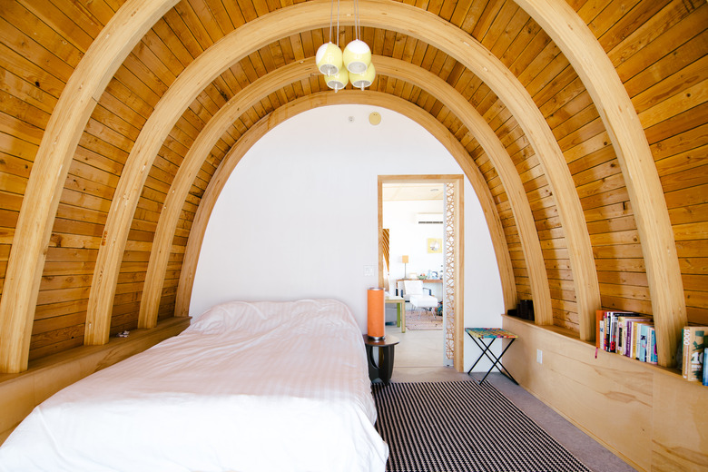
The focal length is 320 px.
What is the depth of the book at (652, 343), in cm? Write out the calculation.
Endpoints: (651, 326), (651, 363)
Real span ≈ 23.6 cm
Span in the image = 363 - 326 = 37 px
Depth = focal length × real span / span in the image = 320 × 23.6 / 37 = 204.1 cm
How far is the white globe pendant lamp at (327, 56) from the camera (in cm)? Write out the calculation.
Endpoints: (329, 41), (329, 75)
Real span ≈ 19.5 cm
Span in the image = 75 - 41 = 34 px
Depth = focal length × real span / span in the image = 320 × 19.5 / 34 = 183.5 cm
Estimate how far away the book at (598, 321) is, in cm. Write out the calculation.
Endpoints: (600, 309), (597, 348)
Real span ≈ 29.1 cm
Span in the image = √((600 - 597)² + (348 - 309)²) = 39 px
Depth = focal length × real span / span in the image = 320 × 29.1 / 39 = 238.8 cm
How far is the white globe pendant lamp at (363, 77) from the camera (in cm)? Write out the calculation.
Endpoints: (350, 82), (375, 70)
Real span ≈ 17.7 cm
Span in the image = √((375 - 350)² + (82 - 70)²) = 28 px
Depth = focal length × real span / span in the image = 320 × 17.7 / 28 = 202.3 cm
